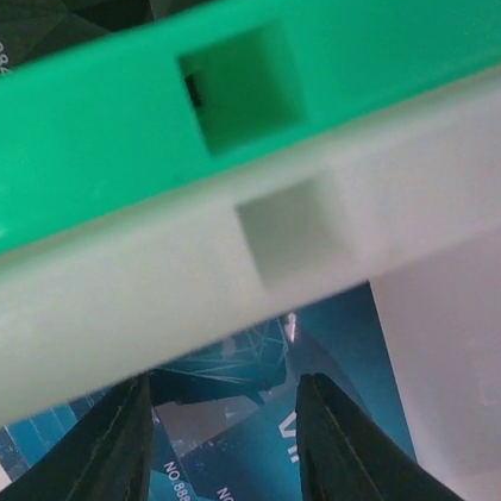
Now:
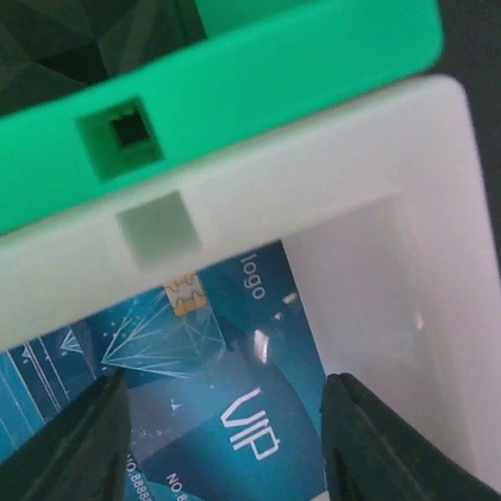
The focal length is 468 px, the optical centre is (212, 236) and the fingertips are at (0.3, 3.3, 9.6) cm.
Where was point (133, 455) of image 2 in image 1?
[179, 464]
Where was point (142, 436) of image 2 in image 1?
[192, 447]
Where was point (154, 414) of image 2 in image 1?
[205, 424]
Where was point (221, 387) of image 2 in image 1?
[280, 394]
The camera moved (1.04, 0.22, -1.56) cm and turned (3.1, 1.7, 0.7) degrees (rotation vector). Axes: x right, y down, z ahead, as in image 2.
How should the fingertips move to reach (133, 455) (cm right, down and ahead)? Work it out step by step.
Match in image 1: (179, 464)
Lens distortion: small
With the camera's turn undone = (179, 464) rotated by (-3.1, -1.7, -0.7) degrees = (167, 497)
Parallax in y = 497 - 455 = 42 px
Pixels from centre = 497 - 236 = 261 px
Depth = (focal length * move down - pixels from centre * move ahead) / parallax = (468 * 0.22 - 261 * (-1.56)) / 42 = (102.96 - (-407.16)) / 42 = 510.12 / 42 = 12.1 cm
Right of the camera = (x - centre x) * depth / focal length = (133 - 212) * 12.1 / 468 = -2.0 cm
Down from the camera = (y - centre y) * depth / focal length = (455 - 236) * 12.1 / 468 = 5.7 cm
Offset = (right, down, depth) - fingertips = (-2.0, 5.7, 12.1) - (0.3, 3.3, 9.6) = (-2.3, 2.4, 2.5) cm
Between the fingers? no
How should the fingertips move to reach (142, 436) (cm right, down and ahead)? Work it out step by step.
Match in image 1: (192, 447)
Lens distortion: small
With the camera's turn undone = (192, 447) rotated by (-3.1, -1.7, -0.7) degrees = (180, 479)
Parallax in y = 479 - 436 = 43 px
Pixels from centre = 479 - 236 = 243 px
Depth = (focal length * move down - pixels from centre * move ahead) / parallax = (468 * 0.22 - 243 * (-1.56)) / 43 = (102.96 - (-379.08)) / 43 = 482.04 / 43 = 11.2 cm
Right of the camera = (x - centre x) * depth / focal length = (142 - 212) * 11.2 / 468 = -1.7 cm
Down from the camera = (y - centre y) * depth / focal length = (436 - 236) * 11.2 / 468 = 4.8 cm
Offset = (right, down, depth) - fingertips = (-1.7, 4.8, 11.2) - (0.3, 3.3, 9.6) = (-2.0, 1.5, 1.6) cm
Between the fingers? no
